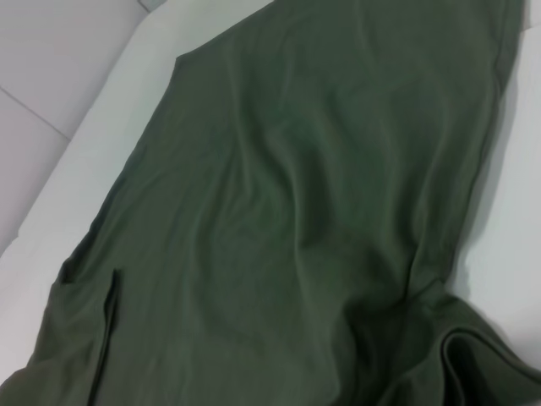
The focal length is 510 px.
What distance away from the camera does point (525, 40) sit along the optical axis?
1.123ft

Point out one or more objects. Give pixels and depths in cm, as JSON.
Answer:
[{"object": "shirt", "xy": [296, 212], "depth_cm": 38.3}]

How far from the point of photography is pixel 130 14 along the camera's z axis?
1.164 m

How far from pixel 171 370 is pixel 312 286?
13.0 cm

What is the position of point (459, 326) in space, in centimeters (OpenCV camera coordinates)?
(8.9, 5.9, 25.1)

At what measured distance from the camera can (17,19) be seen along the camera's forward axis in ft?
3.172

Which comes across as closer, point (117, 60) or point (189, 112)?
point (189, 112)

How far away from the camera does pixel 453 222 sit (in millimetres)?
289

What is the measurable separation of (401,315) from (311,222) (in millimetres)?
107

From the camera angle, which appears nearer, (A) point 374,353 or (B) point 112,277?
(A) point 374,353

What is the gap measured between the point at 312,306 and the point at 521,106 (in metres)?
0.175

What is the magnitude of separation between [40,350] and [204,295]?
0.212m

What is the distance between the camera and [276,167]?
441 millimetres

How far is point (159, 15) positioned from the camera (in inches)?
43.50

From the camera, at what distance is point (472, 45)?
36.9 centimetres

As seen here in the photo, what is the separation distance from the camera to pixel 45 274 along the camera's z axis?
662mm

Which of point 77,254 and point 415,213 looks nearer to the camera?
point 415,213

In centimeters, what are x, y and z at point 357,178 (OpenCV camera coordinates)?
(5.8, -1.9, 36.2)
